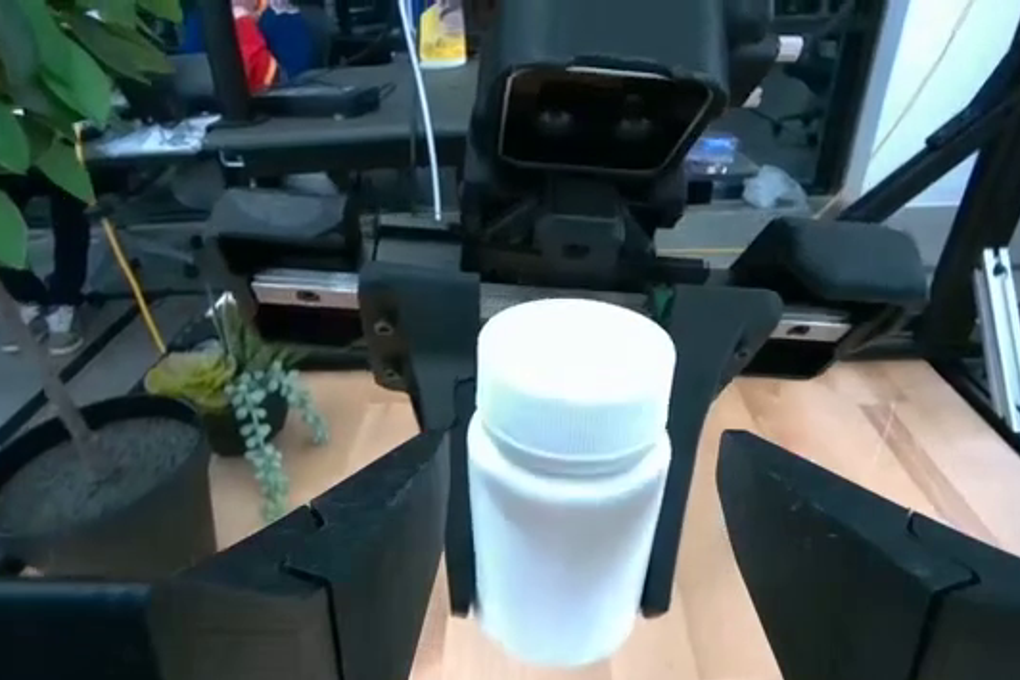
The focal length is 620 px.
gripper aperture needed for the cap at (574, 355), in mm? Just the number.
34
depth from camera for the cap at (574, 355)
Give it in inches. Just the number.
4.3
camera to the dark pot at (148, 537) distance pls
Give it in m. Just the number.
0.336
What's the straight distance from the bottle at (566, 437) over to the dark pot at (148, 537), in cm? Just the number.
32.3
